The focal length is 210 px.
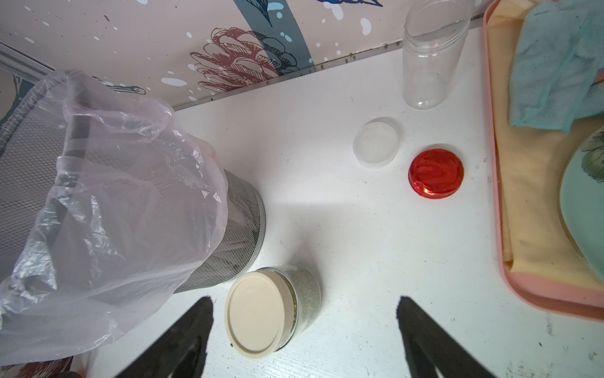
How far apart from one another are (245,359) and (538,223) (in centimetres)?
42.6

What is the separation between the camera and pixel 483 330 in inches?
9.31

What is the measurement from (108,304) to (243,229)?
0.176 metres

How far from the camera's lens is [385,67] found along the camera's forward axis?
0.364m

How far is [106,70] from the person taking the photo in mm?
532

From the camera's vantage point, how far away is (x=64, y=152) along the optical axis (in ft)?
0.470

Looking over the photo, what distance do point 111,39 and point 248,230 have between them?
0.488 meters

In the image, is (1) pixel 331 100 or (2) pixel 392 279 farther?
(1) pixel 331 100

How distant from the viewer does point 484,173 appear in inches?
10.67

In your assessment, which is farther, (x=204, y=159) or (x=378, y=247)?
(x=378, y=247)

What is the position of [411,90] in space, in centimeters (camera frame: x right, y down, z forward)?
(15.3, -12.6, 29.9)

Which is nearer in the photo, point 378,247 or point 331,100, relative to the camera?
point 378,247

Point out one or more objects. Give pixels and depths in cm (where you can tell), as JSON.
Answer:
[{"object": "beige-lid jar", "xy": [260, 314], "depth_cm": 22.6}, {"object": "crinkled clear liner", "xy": [115, 197]}, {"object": "shiny red lid", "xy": [437, 174], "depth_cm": 28.2}, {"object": "empty jar", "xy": [428, 62], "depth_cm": 23.9}]

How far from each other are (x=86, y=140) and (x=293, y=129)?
303 mm

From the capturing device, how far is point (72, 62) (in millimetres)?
515

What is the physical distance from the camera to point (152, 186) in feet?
0.604

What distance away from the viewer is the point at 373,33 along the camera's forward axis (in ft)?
1.256

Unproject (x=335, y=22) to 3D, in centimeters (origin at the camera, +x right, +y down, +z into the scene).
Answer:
(5.8, -27.1, 37.5)
